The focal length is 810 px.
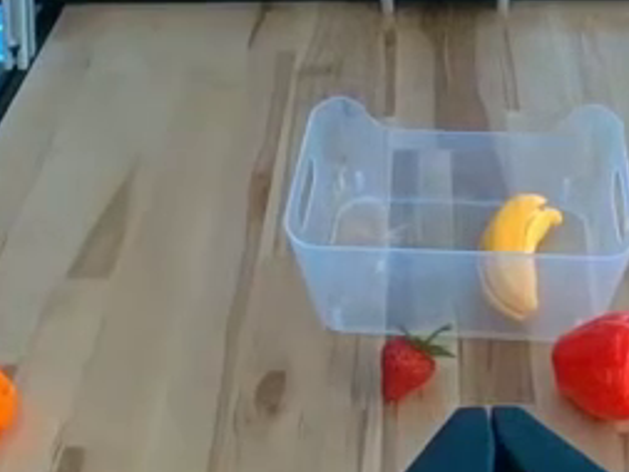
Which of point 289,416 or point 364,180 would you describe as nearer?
point 289,416

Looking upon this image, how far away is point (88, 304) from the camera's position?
0.531 m

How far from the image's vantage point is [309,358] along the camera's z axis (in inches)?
19.12

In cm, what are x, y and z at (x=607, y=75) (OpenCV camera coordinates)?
(24.6, -13.4, 66.3)

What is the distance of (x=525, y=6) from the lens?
746 mm

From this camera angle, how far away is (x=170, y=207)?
23.25 inches

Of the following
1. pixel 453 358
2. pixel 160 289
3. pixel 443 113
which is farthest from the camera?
pixel 443 113

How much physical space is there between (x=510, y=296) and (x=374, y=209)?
0.150m

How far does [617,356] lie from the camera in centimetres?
41.2

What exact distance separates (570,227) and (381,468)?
8.82 inches

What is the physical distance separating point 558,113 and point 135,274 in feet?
1.128

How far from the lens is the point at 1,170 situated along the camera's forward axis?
0.633 meters

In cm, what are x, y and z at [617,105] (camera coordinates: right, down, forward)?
(24.3, -10.5, 63.3)

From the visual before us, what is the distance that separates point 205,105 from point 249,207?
0.419 ft

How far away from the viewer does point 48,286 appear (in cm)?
54.5

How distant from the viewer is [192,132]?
649 mm

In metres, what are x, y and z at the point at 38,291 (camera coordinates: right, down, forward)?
(-0.174, 0.037, 0.543)

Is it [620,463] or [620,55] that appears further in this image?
[620,55]

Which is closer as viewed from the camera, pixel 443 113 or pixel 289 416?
pixel 289 416

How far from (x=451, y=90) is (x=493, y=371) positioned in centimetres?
27.9

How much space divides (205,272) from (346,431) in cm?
15.5

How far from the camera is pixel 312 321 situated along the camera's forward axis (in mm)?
505

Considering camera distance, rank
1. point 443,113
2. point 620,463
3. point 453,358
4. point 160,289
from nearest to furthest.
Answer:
point 620,463
point 453,358
point 160,289
point 443,113
